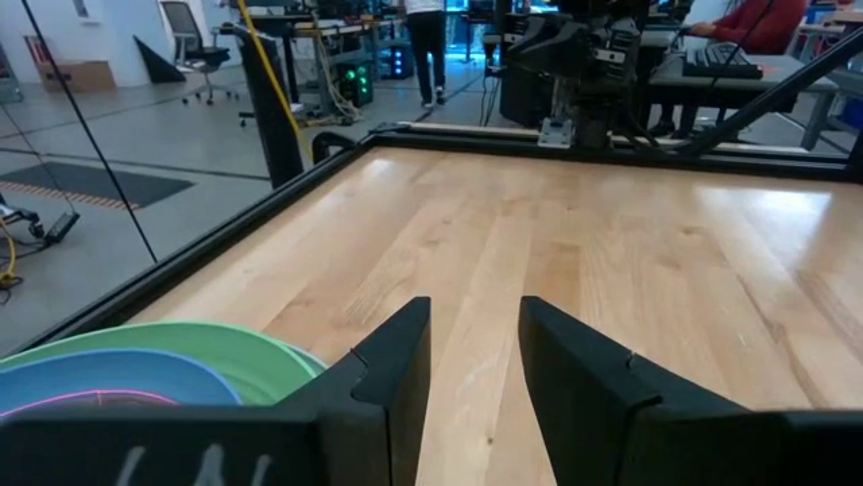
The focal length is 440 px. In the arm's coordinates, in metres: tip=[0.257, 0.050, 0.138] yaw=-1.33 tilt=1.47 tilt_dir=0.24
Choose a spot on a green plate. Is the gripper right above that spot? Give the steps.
Green plate: at (264, 366)
Where the gripper would land: below the image
Error right in the image: about -0.111 m
Error up in the image: about 0.106 m
Image right, in the arm's axes = (cos(yaw), sin(yaw)) = (cos(-1.33), sin(-1.33)) = (0.238, -0.971)
Image up, in the arm's axes = (-sin(yaw), cos(yaw)) = (0.971, 0.238)
Move = error right * image right + error up * image up = -0.111 * (0.238, -0.971) + 0.106 * (0.971, 0.238) = (0.077, 0.133) m
New position = tip + move = (0.257, 0.050) + (0.077, 0.133) = (0.334, 0.183) m
Distance to move = sqrt(0.077^2 + 0.133^2) = 0.154 m
Lined up (within 0.02 m)? 0.154 >= 0.02, so no
